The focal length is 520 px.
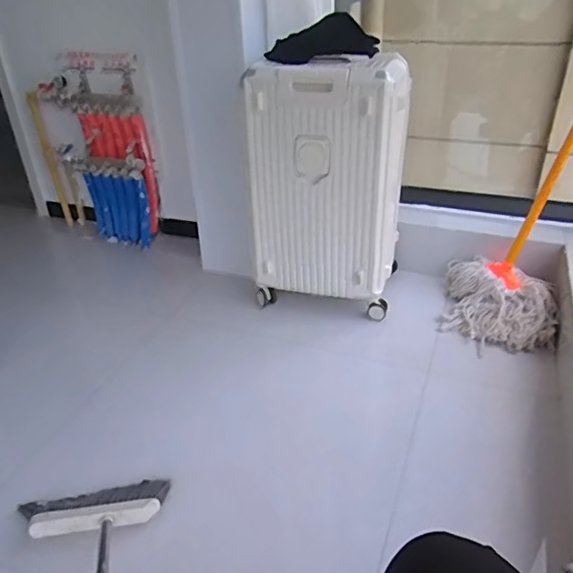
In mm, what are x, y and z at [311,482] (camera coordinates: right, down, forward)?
(57, 450, 1197)

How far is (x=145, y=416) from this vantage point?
1.575 meters

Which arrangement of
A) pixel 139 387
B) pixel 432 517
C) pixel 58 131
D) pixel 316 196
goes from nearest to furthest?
1. pixel 432 517
2. pixel 316 196
3. pixel 139 387
4. pixel 58 131

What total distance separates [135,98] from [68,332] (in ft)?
3.638

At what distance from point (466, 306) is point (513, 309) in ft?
0.435

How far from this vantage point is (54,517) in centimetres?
102.3

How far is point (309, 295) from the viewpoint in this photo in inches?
67.56

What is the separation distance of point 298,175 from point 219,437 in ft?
2.359

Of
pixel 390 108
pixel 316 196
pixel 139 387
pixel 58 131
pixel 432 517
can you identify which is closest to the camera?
pixel 432 517

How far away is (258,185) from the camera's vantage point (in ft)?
4.857

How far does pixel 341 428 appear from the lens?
1312mm

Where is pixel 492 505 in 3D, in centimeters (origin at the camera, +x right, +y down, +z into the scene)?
(43.4, 46.1, 109.8)

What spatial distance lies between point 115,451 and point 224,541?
481 mm

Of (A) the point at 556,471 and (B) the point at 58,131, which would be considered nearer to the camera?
(A) the point at 556,471

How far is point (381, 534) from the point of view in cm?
107.3

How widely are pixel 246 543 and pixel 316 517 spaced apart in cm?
16.0

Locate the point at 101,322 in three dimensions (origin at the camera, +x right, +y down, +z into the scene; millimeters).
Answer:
(-821, 159, 2311)

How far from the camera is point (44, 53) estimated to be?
6.557ft

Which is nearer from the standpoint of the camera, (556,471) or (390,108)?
(556,471)

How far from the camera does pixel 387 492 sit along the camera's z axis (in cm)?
114.5

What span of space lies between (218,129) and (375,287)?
0.677m

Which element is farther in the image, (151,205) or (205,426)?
(151,205)

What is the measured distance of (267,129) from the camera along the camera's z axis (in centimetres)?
137.3
